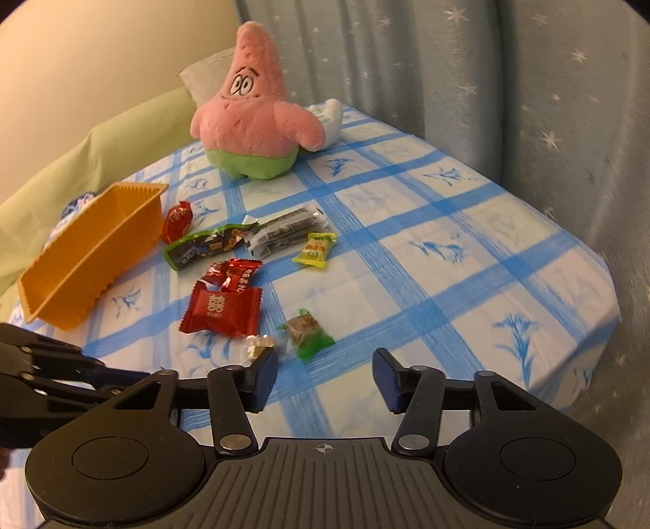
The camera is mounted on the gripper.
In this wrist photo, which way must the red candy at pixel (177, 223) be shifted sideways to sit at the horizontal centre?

Right.

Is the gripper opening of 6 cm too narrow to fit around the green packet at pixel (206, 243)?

Nope.

